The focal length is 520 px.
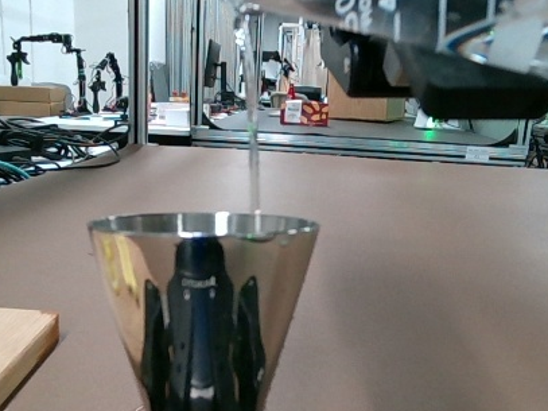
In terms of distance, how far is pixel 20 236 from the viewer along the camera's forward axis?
1.712 ft

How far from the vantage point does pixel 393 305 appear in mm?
406

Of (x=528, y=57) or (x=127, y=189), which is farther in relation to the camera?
(x=127, y=189)

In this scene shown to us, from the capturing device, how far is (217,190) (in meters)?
0.80

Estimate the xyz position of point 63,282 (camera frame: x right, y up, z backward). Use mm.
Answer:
(-169, -62, -410)

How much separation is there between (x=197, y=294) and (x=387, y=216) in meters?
0.63

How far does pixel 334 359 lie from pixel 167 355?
9.36 inches

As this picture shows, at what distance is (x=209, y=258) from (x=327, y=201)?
690mm

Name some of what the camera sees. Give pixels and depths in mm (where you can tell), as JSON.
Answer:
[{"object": "thin stream", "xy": [253, 123]}, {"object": "small steel cone-shaped cup", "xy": [203, 274], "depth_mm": 94}]

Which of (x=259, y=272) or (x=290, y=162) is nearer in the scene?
(x=259, y=272)

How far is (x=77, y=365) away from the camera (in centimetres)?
29.0

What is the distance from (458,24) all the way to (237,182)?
0.76 metres

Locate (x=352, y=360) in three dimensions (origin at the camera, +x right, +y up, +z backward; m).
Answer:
(0.047, -0.094, -0.319)

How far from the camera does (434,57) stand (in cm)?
14.1

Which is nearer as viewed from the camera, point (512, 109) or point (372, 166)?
point (512, 109)

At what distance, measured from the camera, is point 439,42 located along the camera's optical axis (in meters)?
0.14

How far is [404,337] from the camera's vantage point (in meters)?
0.35

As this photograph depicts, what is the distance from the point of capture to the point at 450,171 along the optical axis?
114.6cm
